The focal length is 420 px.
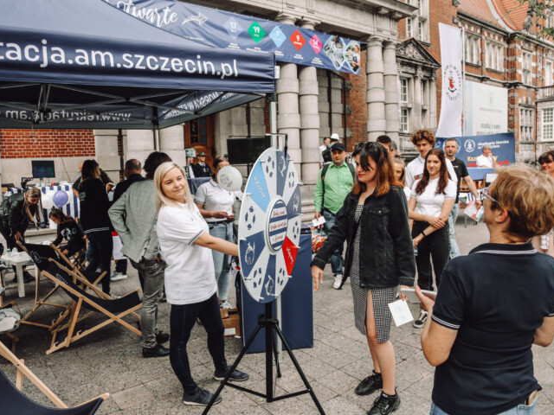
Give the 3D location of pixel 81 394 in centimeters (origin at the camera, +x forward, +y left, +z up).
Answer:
(327, 152, -146)

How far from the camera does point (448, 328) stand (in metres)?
1.51

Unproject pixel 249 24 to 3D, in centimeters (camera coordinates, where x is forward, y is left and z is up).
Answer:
(1100, 71, 474)

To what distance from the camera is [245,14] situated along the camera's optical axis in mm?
13124

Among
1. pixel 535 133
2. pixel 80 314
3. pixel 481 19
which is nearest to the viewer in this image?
pixel 80 314

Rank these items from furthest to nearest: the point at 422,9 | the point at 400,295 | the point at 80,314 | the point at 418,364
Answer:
the point at 422,9, the point at 80,314, the point at 418,364, the point at 400,295

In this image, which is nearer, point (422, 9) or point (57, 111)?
point (57, 111)

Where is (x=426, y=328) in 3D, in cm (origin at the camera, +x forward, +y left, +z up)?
(161, -56, -46)

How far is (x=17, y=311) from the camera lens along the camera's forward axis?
5.12 meters

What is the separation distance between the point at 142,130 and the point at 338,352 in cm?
782

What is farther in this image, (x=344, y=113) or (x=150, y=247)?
(x=344, y=113)

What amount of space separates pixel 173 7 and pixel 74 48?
7.87 m

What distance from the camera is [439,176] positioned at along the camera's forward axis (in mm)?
4418

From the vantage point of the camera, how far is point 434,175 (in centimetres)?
445

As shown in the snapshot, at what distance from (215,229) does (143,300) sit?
4.42 ft

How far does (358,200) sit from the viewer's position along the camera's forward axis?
3.05m

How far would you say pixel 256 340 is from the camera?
3919 mm

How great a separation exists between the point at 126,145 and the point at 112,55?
7639 millimetres

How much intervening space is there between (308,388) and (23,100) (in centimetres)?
482

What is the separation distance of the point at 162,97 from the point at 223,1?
6.86 m

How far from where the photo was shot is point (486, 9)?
2878 centimetres

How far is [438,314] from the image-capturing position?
1523 millimetres

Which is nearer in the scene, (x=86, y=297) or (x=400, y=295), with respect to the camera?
(x=400, y=295)
